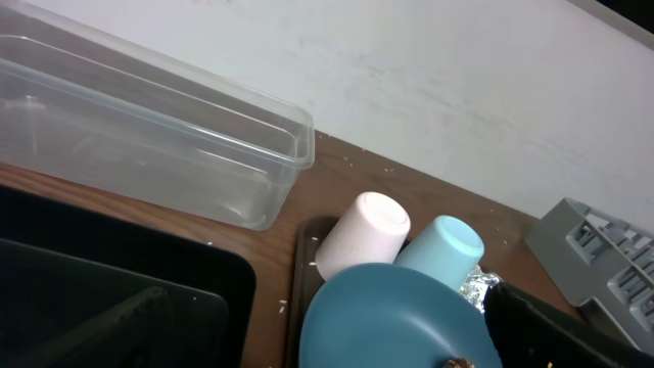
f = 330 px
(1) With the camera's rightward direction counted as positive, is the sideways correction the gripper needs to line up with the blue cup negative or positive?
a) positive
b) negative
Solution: a)
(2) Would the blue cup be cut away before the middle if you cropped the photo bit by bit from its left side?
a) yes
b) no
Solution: b)
